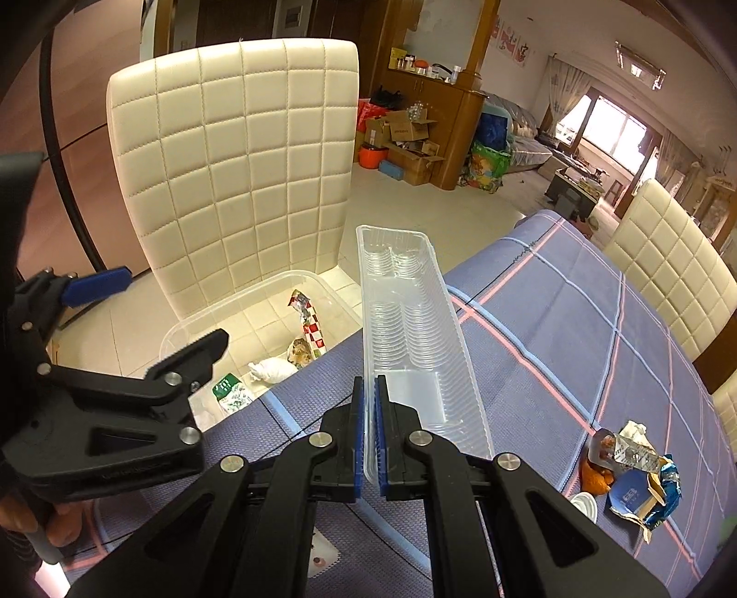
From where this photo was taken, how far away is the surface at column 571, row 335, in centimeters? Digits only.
23.6
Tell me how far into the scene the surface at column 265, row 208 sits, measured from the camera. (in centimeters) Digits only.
43.5
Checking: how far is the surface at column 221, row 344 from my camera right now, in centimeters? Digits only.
12.7
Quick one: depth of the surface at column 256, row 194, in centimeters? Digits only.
40.5
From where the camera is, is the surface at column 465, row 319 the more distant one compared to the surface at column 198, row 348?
yes
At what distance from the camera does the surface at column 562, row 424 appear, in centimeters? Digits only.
17.4
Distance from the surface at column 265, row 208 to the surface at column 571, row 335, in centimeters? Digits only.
47.6
